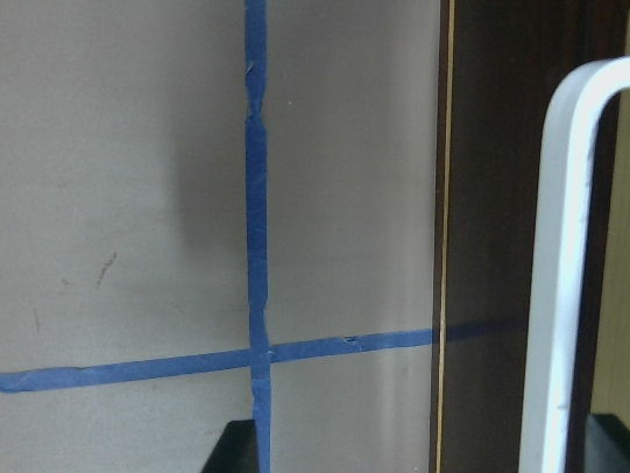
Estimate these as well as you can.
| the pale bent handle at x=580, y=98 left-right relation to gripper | right |
